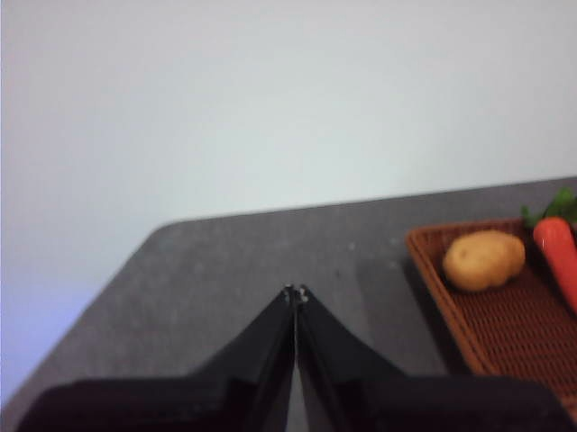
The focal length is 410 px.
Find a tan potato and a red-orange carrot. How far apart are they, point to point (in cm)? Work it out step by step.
Tan potato: pixel (480, 261), depth ≈ 43.0 cm
Red-orange carrot: pixel (552, 233), depth ≈ 44.7 cm
Offset in the image plane ≈ 9.0 cm
Depth offset = 44.7 − 43.0 = 1.7 cm
Straight-line distance = √(offset in the image plane² + depth offset²) = √(9.0² + 1.7²) = 9.2 cm
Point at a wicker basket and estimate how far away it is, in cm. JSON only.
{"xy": [514, 328], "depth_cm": 39.1}
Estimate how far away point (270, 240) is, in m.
0.664
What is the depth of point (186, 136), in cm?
73.5
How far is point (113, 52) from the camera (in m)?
0.684
